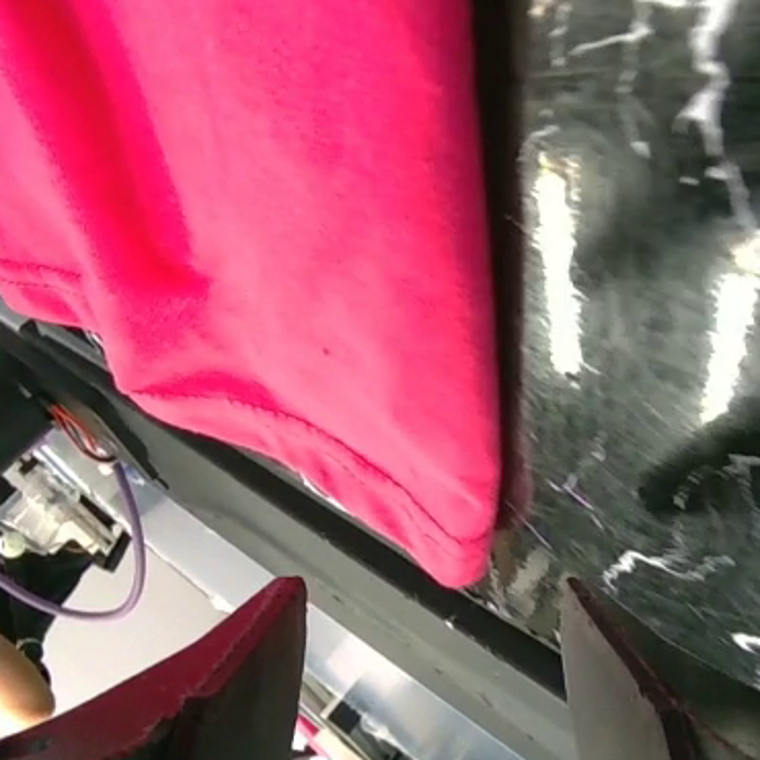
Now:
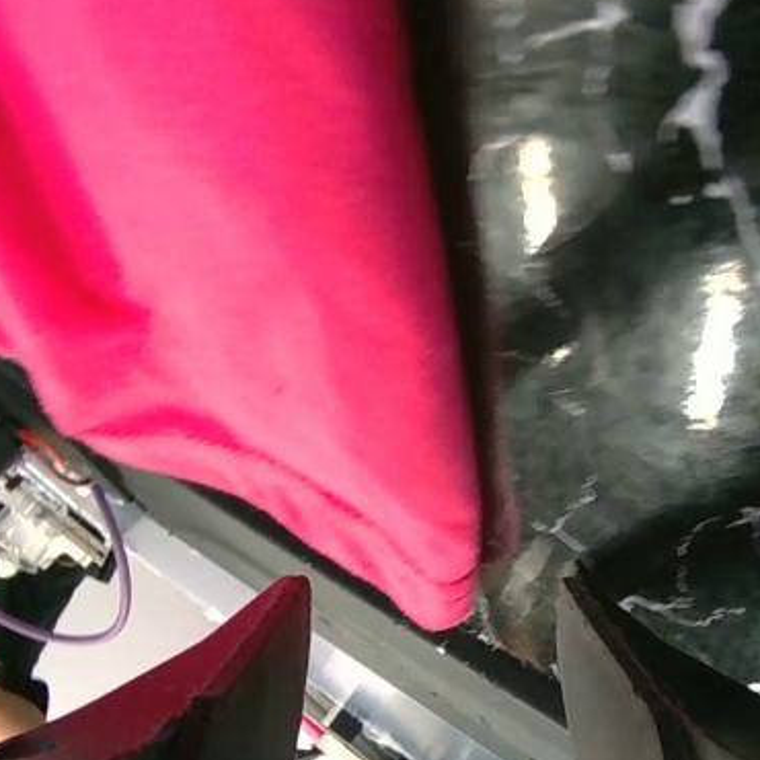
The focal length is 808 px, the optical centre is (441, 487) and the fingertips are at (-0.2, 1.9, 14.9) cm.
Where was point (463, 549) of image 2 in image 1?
[483, 506]
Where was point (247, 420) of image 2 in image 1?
[291, 382]
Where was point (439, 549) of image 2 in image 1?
[460, 506]
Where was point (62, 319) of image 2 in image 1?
[133, 281]
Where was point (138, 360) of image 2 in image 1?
[195, 324]
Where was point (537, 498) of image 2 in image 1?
[552, 455]
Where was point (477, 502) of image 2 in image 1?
[499, 460]
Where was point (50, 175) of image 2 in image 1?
[138, 151]
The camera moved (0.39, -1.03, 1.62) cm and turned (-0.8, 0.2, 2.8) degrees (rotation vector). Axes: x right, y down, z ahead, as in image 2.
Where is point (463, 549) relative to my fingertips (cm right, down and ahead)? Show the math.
Match in image 1: (483, 506)
Lens distortion: small
Corrected for the turn = (483, 506) rotated by (0.8, -0.2, -2.8) degrees = (481, 493)
Parallax in y = 493 - 549 = -56 px
Pixels from centre = 493 - 487 = 6 px
Depth = (focal length * move down - pixels from centre * move ahead) / parallax = (808 * (-1.03) - 6 * 1.62) / (-56) = (-832.24 - 9.72) / (-56) = -841.96 / (-56) = 15.0 cm
Right of the camera = (x - centre x) * depth / focal length = (463 - 441) * 15.0 / 808 = 0.4 cm
Down from the camera = (y - centre y) * depth / focal length = (549 - 487) * 15.0 / 808 = 1.2 cm
From the fingertips = (right, down, depth) - fingertips = (0.4, 1.2, 15.0) - (-0.2, 1.9, 14.9) = (0.6, -0.7, 0.1) cm
Between the fingers? maybe
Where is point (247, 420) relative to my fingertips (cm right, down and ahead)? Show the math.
Match in image 1: (291, 382)
Lens distortion: small
Corrected for the turn = (291, 382) rotated by (0.8, -0.2, -2.8) degrees = (283, 378)
Parallax in y = 378 - 420 = -42 px
Pixels from centre = 378 - 487 = -109 px
Depth = (focal length * move down - pixels from centre * move ahead) / parallax = (808 * (-1.03) - (-109) * 1.62) / (-42) = (-832.24 - (-176.58)) / (-42) = -655.66 / (-42) = 15.6 cm
Right of the camera = (x - centre x) * depth / focal length = (247 - 441) * 15.6 / 808 = -3.7 cm
Down from the camera = (y - centre y) * depth / focal length = (420 - 487) * 15.6 / 808 = -1.3 cm
From the fingertips = (right, down, depth) - fingertips = (-3.7, -1.3, 15.6) - (-0.2, 1.9, 14.9) = (-3.5, -3.2, 0.7) cm
Between the fingers? no
